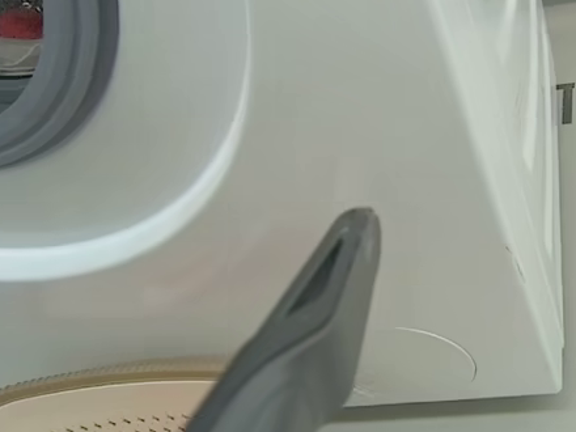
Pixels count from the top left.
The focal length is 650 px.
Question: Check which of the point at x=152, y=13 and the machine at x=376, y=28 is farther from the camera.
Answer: The point at x=152, y=13.

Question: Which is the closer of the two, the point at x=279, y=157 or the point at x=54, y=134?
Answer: The point at x=279, y=157.

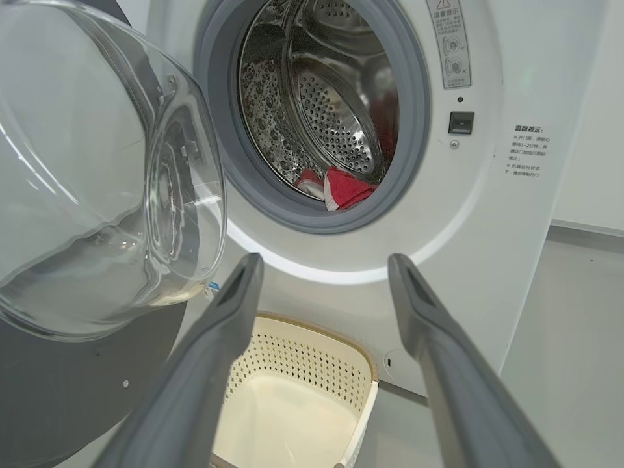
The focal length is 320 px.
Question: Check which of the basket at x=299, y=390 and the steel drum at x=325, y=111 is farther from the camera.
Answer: The steel drum.

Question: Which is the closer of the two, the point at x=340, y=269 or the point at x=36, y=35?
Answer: The point at x=36, y=35.

